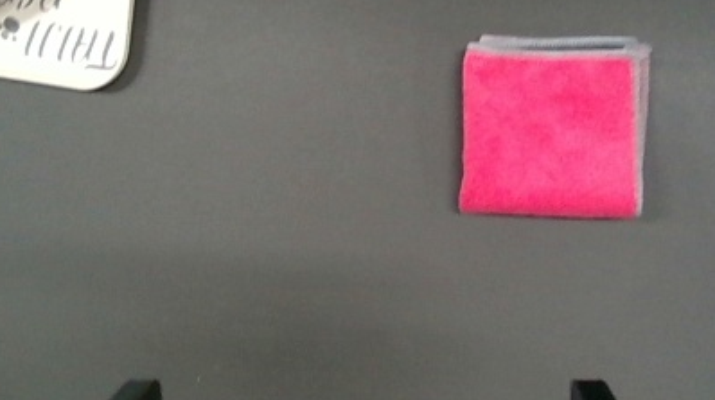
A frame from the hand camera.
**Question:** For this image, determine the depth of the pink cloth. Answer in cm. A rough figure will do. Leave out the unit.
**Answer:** 46

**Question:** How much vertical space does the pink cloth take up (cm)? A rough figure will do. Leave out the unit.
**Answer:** 2

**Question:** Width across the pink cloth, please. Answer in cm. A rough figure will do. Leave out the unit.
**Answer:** 12

